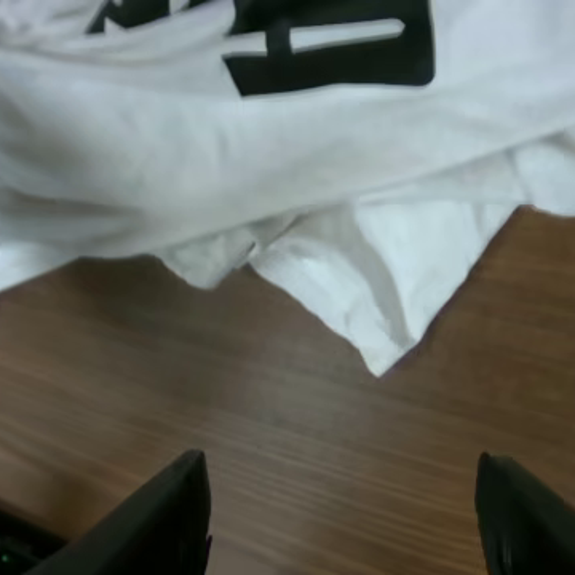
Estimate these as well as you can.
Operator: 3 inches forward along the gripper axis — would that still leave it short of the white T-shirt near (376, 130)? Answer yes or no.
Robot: Yes.
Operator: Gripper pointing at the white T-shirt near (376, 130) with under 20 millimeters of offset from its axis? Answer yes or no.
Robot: No.
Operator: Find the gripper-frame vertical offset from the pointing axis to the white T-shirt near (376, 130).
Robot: Up: 1.5 inches.
